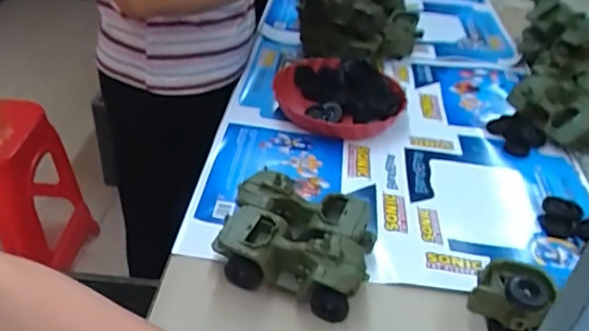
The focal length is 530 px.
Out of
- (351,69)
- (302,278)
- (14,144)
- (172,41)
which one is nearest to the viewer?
(302,278)

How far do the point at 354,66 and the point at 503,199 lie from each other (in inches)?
15.11

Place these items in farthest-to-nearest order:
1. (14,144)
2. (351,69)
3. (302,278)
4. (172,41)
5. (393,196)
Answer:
1. (14,144)
2. (351,69)
3. (172,41)
4. (393,196)
5. (302,278)

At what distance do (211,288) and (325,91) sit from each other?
0.485 meters

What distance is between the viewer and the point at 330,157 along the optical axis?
2.932ft

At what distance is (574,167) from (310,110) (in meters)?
0.481

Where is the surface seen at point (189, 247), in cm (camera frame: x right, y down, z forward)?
(-13.6, 10.7, 69.6)

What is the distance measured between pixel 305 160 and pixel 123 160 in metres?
0.442

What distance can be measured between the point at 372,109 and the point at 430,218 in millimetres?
250

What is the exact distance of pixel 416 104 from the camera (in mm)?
1066

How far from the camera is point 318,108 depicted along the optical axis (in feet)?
3.106

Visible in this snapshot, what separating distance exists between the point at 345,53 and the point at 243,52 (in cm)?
23.6

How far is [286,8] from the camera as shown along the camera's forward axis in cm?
132.4

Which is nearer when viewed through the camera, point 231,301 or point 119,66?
point 231,301

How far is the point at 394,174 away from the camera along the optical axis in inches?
34.29

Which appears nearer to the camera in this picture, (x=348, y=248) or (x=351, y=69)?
(x=348, y=248)

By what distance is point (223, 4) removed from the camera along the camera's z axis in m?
0.928

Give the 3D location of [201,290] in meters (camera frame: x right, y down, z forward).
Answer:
(-0.115, 0.155, 0.662)

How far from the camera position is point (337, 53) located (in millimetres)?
1153

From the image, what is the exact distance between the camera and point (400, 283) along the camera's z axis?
68.1cm

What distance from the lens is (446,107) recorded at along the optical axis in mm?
1100

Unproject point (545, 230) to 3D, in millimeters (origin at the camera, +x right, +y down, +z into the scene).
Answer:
(380, 98, 806)

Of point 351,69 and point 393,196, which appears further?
point 351,69
